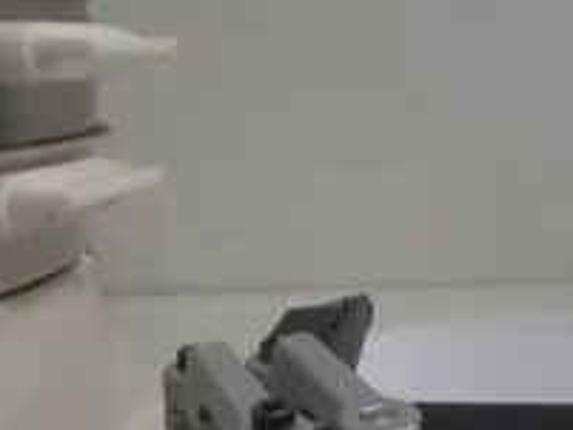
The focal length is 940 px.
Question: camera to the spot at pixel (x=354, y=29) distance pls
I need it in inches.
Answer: That's 27.7 in.

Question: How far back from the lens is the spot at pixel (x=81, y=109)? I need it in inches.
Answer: It's roughly 17.8 in from the lens.

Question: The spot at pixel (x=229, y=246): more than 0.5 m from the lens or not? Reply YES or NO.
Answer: YES

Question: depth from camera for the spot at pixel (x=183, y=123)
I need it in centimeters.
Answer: The camera is 75.1 cm from the spot at pixel (x=183, y=123).

